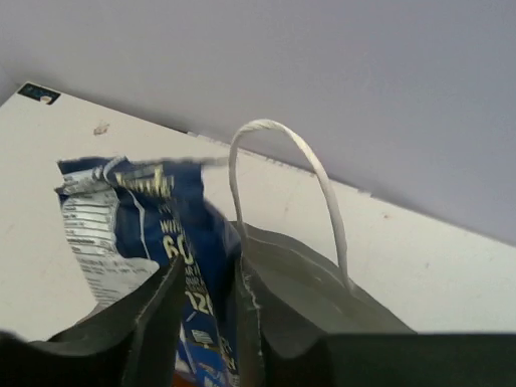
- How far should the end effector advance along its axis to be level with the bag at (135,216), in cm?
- 2.0 centimeters
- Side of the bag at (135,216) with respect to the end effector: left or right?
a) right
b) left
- b
